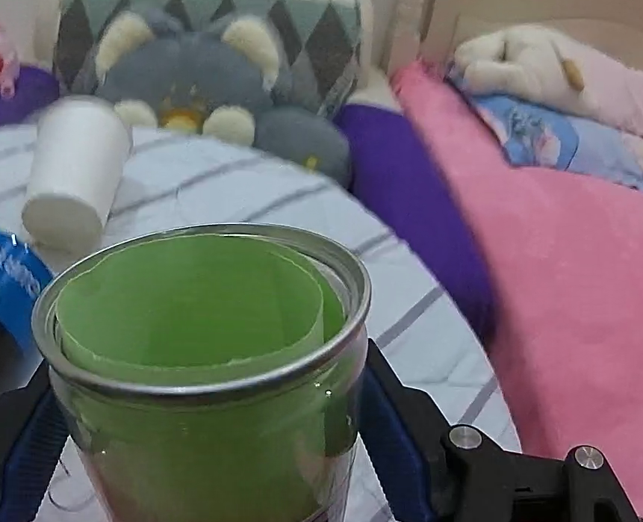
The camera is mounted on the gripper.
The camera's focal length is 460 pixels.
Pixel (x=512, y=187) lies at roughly 0.757 metres from the camera.
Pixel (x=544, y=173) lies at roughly 0.827 metres from the camera.
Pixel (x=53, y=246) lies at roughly 0.249 metres from the camera.
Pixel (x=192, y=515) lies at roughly 0.077 metres from the camera.
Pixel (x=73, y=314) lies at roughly 0.080 metres from the camera.
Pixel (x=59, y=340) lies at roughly 0.071 metres from the camera.
